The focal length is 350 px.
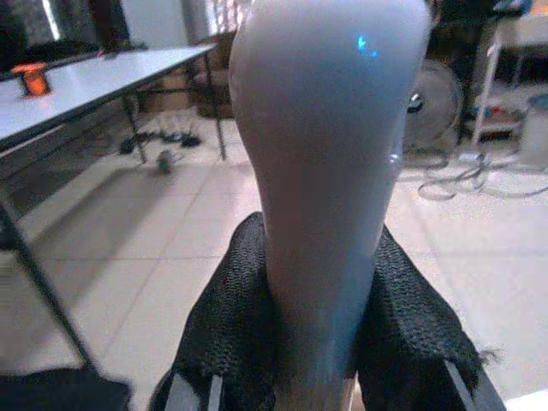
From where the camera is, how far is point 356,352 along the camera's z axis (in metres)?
0.068

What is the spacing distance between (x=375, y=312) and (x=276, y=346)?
0.019 metres

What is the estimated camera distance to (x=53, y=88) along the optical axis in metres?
1.120

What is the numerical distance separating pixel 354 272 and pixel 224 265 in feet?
0.098

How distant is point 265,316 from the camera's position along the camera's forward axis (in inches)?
2.42

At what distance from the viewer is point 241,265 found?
6.7 centimetres

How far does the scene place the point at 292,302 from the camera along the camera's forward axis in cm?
6.1

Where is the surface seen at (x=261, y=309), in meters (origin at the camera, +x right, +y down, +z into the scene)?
(-0.003, 0.018, 0.062)

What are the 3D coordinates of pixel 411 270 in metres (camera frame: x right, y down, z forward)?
(0.030, 0.014, 0.077)

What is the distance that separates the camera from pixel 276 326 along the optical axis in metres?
0.064

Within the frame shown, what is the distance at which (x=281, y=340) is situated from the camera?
0.214 feet

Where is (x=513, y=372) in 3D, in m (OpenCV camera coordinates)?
(0.567, 0.398, 0.837)

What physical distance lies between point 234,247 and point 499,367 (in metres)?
1.024

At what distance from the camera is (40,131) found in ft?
2.508

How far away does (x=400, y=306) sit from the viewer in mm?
61

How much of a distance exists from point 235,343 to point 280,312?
1.1 cm
